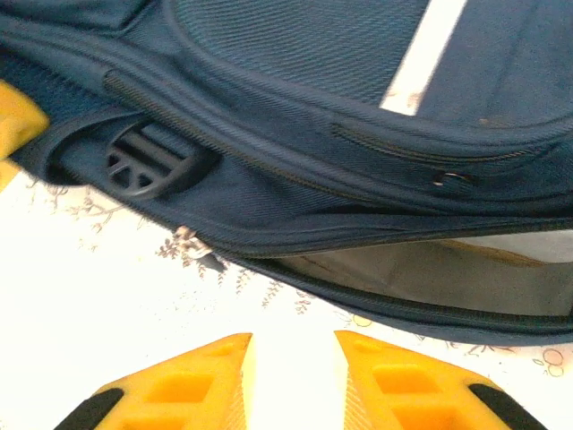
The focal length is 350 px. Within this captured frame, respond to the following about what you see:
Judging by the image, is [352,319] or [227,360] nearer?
[227,360]

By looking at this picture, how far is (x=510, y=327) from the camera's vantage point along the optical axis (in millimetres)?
141

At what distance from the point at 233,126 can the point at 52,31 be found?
0.087 meters

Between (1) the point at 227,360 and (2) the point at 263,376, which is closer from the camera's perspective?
(1) the point at 227,360

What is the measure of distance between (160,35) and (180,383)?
0.127 meters

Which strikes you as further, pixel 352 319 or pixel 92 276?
pixel 92 276

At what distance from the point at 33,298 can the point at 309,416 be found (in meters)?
0.202

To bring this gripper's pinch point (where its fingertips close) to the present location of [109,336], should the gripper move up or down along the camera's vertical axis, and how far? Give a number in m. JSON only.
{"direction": "down", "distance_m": 0.043}

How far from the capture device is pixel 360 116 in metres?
0.108

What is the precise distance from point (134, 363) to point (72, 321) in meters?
0.054

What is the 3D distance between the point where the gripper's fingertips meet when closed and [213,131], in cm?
7.9

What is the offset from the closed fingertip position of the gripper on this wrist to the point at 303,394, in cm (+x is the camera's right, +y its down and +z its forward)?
(0.7, 6.6, 10.3)

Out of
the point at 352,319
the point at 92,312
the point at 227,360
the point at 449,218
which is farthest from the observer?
the point at 92,312

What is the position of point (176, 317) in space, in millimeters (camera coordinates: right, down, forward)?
(-71, 65, 219)

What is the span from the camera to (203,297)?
0.717ft

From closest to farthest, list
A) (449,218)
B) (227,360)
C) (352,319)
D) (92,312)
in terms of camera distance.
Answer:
(227,360), (449,218), (352,319), (92,312)

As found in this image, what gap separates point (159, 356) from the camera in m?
0.215

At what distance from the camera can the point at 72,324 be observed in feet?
0.757

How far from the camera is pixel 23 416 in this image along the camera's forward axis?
22.3cm

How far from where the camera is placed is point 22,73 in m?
0.142

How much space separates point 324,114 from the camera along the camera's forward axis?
11.2 centimetres

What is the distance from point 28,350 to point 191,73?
22.5cm

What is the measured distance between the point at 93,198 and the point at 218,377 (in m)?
0.226

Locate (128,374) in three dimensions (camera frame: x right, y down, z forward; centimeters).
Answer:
(-10.1, 10.0, 21.7)

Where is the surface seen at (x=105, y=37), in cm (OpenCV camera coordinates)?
(-7.4, -7.2, 14.0)

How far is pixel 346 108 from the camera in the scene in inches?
4.30

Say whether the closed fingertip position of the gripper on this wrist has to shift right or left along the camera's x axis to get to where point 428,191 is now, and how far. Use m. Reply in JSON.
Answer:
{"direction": "right", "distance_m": 0.047}
